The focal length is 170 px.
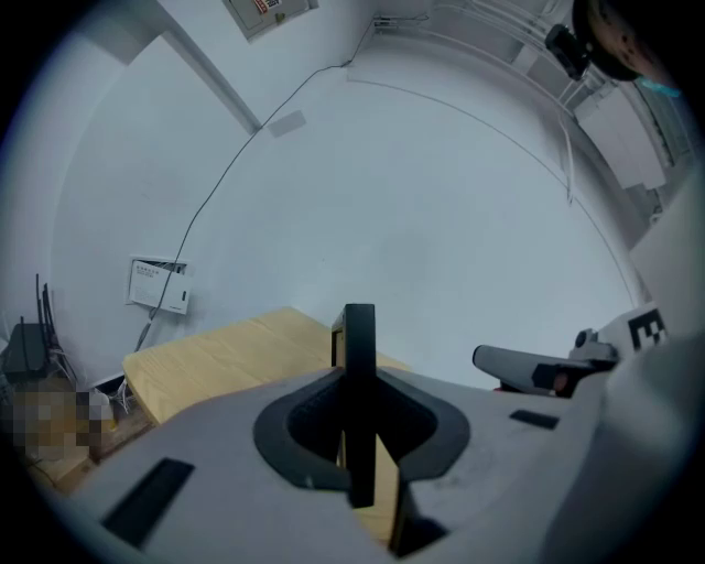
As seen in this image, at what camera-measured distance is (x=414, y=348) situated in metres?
0.65

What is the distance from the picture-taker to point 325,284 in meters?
0.67

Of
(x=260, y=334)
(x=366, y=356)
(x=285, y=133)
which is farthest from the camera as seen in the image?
(x=285, y=133)

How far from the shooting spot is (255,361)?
294 millimetres

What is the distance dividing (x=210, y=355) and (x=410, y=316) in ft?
2.10

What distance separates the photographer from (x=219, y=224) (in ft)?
2.28

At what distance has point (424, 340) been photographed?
64.3 cm

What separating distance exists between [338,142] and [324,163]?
138mm

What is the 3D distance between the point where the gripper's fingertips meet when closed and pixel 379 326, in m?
0.57

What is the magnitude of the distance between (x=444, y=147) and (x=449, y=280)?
0.65 meters

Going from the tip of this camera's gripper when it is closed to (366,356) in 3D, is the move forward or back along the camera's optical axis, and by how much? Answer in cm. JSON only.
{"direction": "back", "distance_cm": 2.7}

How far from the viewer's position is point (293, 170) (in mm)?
673

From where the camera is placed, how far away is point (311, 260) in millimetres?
673

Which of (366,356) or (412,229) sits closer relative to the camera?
(366,356)

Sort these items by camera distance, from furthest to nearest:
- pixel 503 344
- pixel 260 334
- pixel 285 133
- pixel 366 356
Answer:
pixel 285 133 > pixel 503 344 > pixel 260 334 > pixel 366 356

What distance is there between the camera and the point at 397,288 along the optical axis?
649 millimetres

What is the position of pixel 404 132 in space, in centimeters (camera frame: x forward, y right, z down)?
(62.9, 24.4, -72.8)

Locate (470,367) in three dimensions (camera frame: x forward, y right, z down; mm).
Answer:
(624, 534, 393)

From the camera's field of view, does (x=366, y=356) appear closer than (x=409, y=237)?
Yes

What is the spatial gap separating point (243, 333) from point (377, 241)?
1.805 feet

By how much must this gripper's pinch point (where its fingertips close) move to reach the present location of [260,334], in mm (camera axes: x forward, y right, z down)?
(283, -255, 84)

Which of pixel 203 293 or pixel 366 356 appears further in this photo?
pixel 203 293

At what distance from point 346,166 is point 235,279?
73.7 cm

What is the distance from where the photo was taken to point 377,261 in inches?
25.73

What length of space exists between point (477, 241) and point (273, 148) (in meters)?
1.09

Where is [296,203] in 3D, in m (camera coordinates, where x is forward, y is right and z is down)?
(0.674, -0.255, -0.350)

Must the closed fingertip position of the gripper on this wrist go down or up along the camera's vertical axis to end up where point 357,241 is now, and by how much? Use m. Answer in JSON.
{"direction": "up", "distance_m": 0.216}
